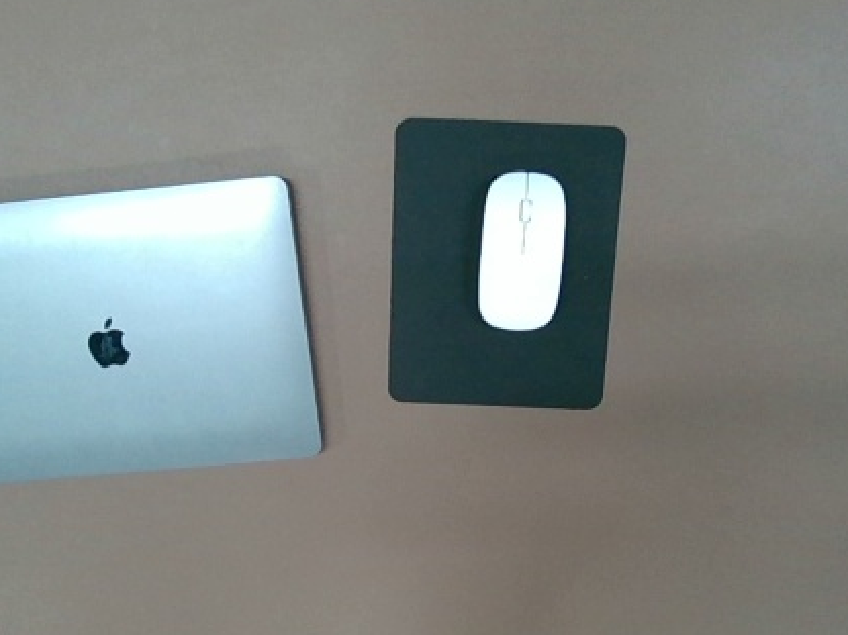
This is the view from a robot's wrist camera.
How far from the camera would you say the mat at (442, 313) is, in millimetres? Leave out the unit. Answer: 597
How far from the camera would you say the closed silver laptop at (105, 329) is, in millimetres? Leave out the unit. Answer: 596
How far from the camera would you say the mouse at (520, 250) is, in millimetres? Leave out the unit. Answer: 561
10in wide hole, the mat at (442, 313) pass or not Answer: Yes
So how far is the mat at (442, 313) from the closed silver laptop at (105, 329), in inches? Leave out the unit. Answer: 10.0
